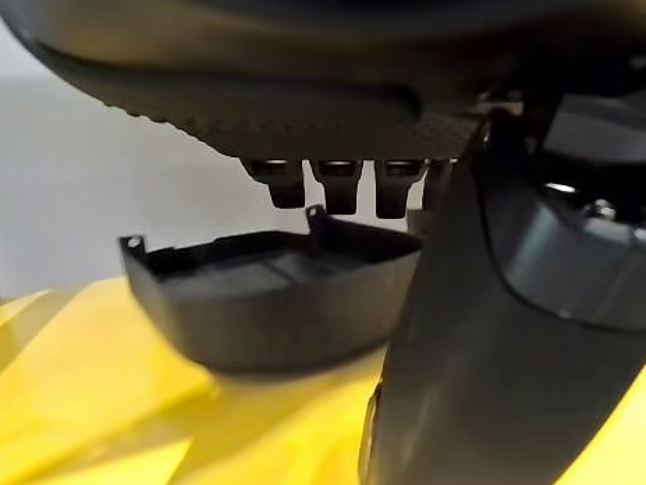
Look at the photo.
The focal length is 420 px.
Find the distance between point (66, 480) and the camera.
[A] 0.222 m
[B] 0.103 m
B

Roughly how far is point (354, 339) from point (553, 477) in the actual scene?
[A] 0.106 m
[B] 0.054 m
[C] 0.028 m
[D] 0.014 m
A

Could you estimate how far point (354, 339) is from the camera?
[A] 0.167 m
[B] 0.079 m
A

